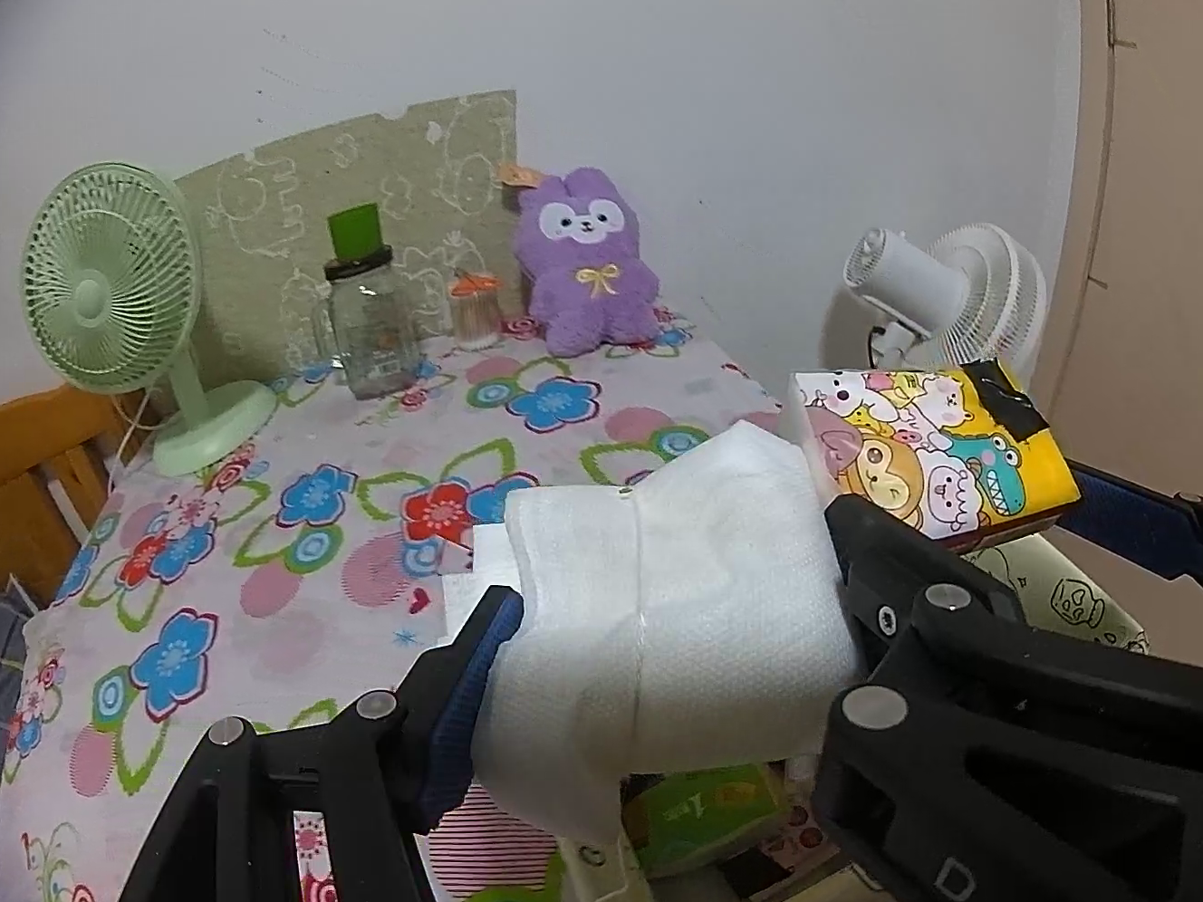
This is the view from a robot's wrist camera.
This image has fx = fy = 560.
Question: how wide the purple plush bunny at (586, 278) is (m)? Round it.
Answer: 0.12 meters.

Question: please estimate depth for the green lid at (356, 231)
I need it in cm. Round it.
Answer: 42 centimeters.

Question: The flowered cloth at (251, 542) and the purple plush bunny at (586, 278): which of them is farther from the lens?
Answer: The purple plush bunny.

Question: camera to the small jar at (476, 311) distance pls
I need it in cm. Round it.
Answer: 55 centimeters.

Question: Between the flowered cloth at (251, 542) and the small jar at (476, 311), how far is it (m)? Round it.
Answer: 0.33 meters.

